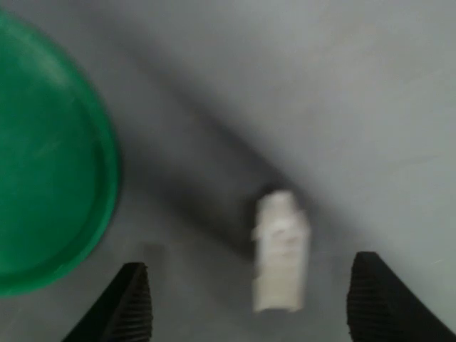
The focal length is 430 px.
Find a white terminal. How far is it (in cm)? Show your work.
Location: (280, 251)
Opposite edges: (281, 190), (281, 309)
Apparent size = 309 - 190 = 119 px
Physical size ≈ 3.3 cm
Depth = focal length * physical size / apparent size = 430 * 3.3 / 119 = 11.9 cm
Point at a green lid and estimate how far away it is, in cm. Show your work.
Location: (44, 165)
Opposite edges: (60, 48), (60, 277)
Apparent size = 277 - 48 = 229 px
Physical size ≈ 7.0 cm
Depth = focal length * physical size / apparent size = 430 * 7.0 / 229 = 13.1 cm
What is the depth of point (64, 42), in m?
0.120
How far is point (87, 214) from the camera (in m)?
0.135
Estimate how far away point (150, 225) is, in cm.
14.0
